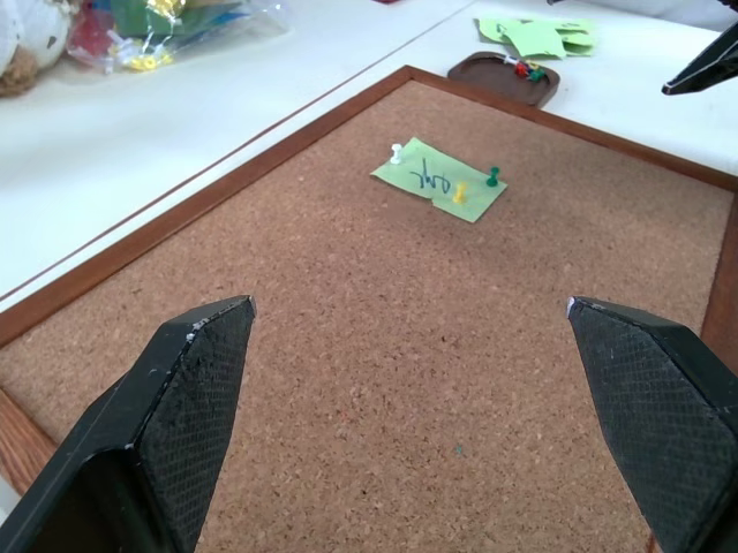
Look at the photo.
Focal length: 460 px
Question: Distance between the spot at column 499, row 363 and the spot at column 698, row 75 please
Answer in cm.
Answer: Around 15.0 cm.

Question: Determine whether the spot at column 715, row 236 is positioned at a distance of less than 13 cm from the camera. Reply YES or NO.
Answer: NO

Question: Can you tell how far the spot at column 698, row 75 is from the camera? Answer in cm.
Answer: Around 18.9 cm.

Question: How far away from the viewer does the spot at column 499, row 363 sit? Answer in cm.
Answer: That's 21.0 cm.

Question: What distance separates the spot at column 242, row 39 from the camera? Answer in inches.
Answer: About 17.7 in from the camera.

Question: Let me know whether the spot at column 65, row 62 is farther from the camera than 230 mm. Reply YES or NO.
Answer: YES

